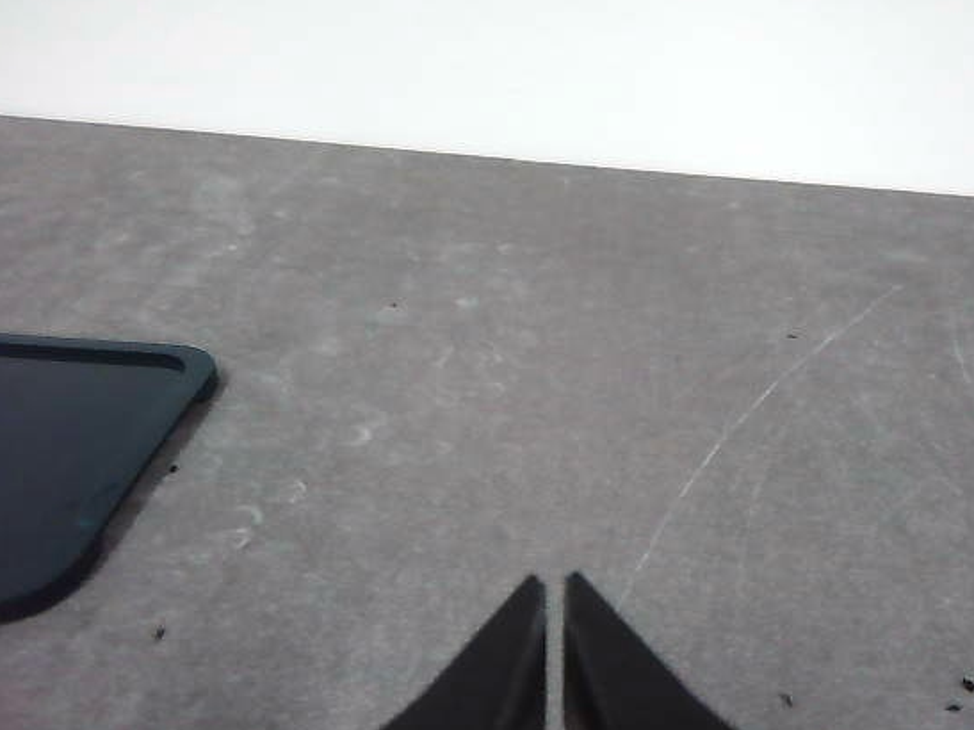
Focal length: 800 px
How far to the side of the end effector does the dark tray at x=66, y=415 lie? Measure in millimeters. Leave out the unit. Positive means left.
200
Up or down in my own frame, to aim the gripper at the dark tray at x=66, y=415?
down
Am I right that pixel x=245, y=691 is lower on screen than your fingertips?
yes
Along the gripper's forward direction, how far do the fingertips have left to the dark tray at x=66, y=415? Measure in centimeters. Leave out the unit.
20.6
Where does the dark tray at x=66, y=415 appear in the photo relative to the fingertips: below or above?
above
